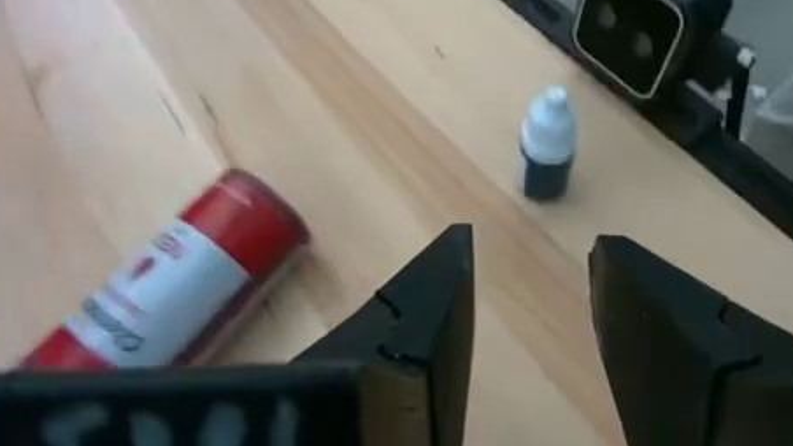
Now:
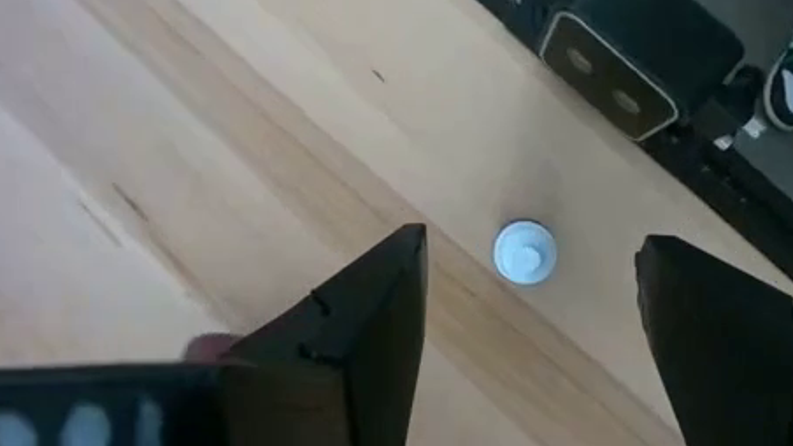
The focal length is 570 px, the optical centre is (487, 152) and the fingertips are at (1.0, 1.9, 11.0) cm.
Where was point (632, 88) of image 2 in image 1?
[645, 19]
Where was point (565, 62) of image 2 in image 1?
[595, 27]
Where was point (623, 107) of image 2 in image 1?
[638, 53]
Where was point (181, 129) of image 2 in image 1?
[271, 65]
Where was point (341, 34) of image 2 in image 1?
[416, 25]
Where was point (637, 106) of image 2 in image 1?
[649, 41]
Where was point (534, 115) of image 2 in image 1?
[566, 97]
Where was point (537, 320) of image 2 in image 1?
[556, 250]
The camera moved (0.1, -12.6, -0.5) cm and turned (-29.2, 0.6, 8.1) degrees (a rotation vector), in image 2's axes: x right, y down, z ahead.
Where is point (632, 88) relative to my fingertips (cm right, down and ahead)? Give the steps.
In image 1: (645, 19)
Lens distortion: small
Without the rotation = (645, 19) rotated by (29.2, -0.6, -8.1) degrees = (637, -397)
Shift in y = -397 - 88 = -485 px
Pixels from centre = -397 - 152 = -549 px
Depth = (focal length · move down - pixels from centre · move ahead) / shift = (570 · (-12.6) - (-549) · (-0.5)) / (-485) = (-7182 - 274.5) / (-485) = -7456.5 / (-485) = 15.4 cm
Right of the camera = (x - centre x) · depth / focal length = (632 - 487) · 15.4 / 570 = 3.9 cm
Down from the camera = (y - centre y) · depth / focal length = (88 - 152) · 15.4 / 570 = -1.7 cm
Offset = (right, down, depth) - fingertips = (3.9, -1.7, 15.4) - (1.0, 1.9, 11.0) = (2.9, -3.6, 4.4) cm
Between the fingers? no
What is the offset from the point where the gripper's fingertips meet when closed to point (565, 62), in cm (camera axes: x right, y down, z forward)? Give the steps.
In image 1: (595, 27)
Lens distortion: small
Without the rotation = (595, 27) rotated by (29.2, -0.6, -8.1) degrees = (572, -373)
Shift in y = -373 - 62 = -435 px
Pixels from centre = -373 - 152 = -525 px
Depth = (focal length · move down - pixels from centre · move ahead) / shift = (570 · (-12.6) - (-525) · (-0.5)) / (-435) = (-7182 - 262.5) / (-435) = -7444.5 / (-435) = 17.1 cm
Right of the camera = (x - centre x) · depth / focal length = (565 - 487) · 17.1 / 570 = 2.3 cm
Down from the camera = (y - centre y) · depth / focal length = (62 - 152) · 17.1 / 570 = -2.7 cm
Offset = (right, down, depth) - fingertips = (2.3, -2.7, 17.1) - (1.0, 1.9, 11.0) = (1.3, -4.6, 6.1) cm
Between the fingers? no
